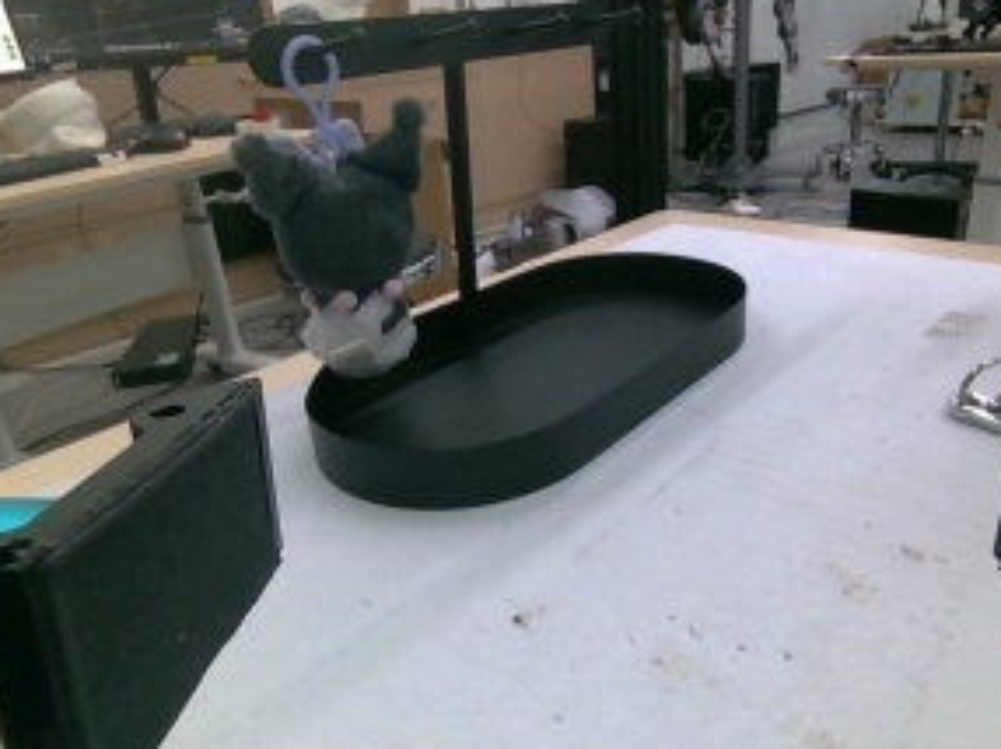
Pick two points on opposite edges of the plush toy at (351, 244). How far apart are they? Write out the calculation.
Actual span ≈ 11.3 cm
Edges: (327, 134), (379, 373)
Apparent span = √((379 − 327)² + (373 − 134)²) = 245 px
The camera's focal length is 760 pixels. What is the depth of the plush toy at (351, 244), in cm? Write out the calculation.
Distance from the camera = focal length × actual span / apparent span = 760 × 11.3 / 245 = 35.1 cm
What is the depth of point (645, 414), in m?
0.382
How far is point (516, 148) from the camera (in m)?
3.314
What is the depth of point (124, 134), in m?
1.637
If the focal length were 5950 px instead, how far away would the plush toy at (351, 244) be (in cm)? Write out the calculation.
Distance from the camera = focal length × actual span / apparent span = 5950 × 11.3 / 245 = 274.4 cm
